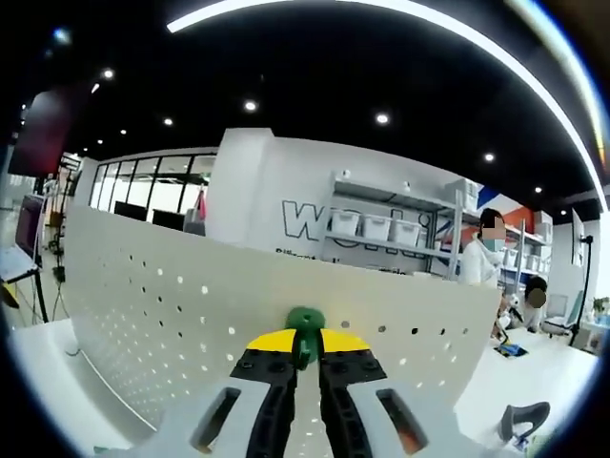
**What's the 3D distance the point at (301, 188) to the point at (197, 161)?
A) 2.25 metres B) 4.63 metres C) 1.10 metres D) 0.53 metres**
A

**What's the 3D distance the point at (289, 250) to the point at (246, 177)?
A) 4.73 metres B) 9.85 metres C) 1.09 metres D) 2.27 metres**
C

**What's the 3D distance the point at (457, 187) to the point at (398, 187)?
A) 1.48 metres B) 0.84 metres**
B

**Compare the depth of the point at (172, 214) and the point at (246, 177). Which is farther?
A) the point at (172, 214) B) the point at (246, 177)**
A

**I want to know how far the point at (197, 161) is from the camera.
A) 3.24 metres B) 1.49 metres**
A

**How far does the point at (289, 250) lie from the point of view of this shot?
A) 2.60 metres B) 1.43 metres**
A

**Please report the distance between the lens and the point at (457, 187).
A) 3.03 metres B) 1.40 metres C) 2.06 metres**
C

